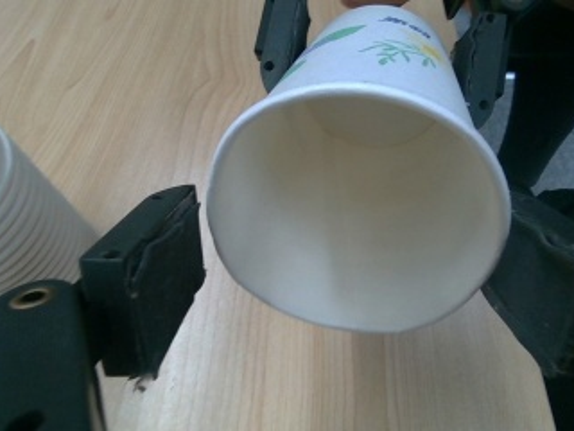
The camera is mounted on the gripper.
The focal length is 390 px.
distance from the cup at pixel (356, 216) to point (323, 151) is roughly 3.4 cm
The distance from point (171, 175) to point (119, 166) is 3.8 cm.
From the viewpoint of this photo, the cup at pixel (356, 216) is 12.7 cm away.
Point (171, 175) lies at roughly 28.0 cm from the camera.
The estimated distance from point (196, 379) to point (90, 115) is 21.6 cm.
